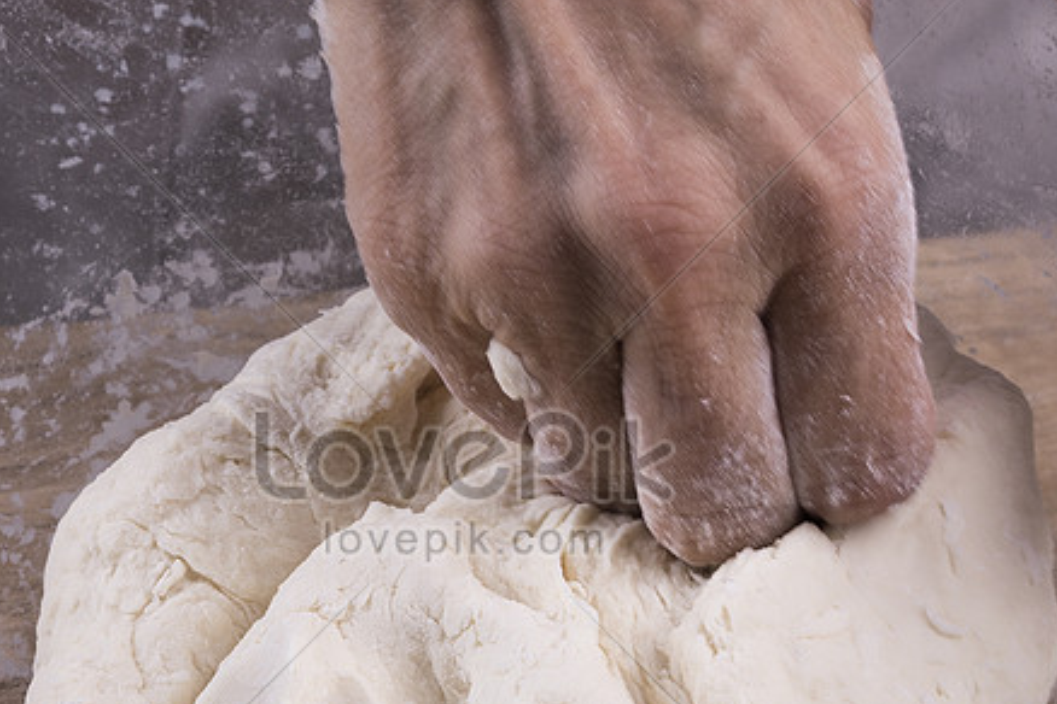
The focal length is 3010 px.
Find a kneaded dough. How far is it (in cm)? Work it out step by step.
Position in the image: (505, 669)
Endpoints: (34, 685), (1053, 652)
Size in the image = √((1053 - 34)² + (685 - 652)²) = 1020 px
True size ≈ 13.4 cm
Depth = focal length × true size / size in the image = 3010 × 13.4 / 1020 = 39.5 cm
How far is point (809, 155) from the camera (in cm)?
34.9
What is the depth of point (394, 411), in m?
0.453
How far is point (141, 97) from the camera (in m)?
0.474
